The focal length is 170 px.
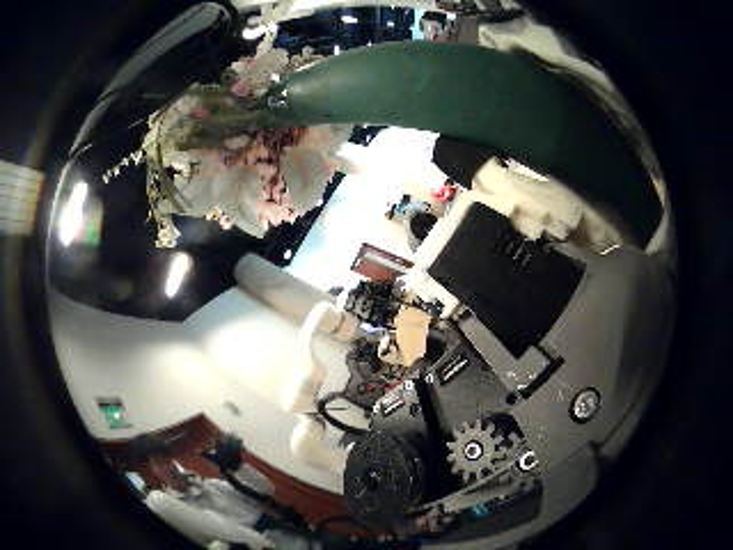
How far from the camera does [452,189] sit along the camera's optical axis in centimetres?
259.6

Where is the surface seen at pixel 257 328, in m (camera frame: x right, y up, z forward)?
(-1.546, -0.863, 2.268)

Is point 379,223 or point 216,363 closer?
point 216,363

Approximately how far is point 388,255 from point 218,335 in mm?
3871

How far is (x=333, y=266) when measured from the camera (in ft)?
14.237

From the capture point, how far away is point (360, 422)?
65.67 inches

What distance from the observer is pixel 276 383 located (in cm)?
168.6

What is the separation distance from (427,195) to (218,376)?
4.523 metres

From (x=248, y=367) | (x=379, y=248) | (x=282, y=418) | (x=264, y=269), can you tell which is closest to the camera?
(x=282, y=418)

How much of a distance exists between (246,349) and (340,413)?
1.459 m

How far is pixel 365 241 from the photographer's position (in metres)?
4.448

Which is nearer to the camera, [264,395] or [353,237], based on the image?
[264,395]

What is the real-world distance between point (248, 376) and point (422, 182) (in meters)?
4.244

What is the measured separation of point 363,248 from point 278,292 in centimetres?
251.6

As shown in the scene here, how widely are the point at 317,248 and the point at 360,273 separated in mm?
1346

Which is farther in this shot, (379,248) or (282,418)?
(379,248)

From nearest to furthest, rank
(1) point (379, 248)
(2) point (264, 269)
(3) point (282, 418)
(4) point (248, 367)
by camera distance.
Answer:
(3) point (282, 418), (4) point (248, 367), (2) point (264, 269), (1) point (379, 248)

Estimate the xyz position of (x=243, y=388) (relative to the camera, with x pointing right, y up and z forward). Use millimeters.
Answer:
(-1312, -1313, 1446)

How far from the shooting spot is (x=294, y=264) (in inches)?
173.52

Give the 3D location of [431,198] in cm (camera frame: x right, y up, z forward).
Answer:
(147.4, 152.4, 329.8)

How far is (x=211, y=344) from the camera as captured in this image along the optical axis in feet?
5.581

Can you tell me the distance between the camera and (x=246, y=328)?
2.183m

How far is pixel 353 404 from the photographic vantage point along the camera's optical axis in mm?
1886
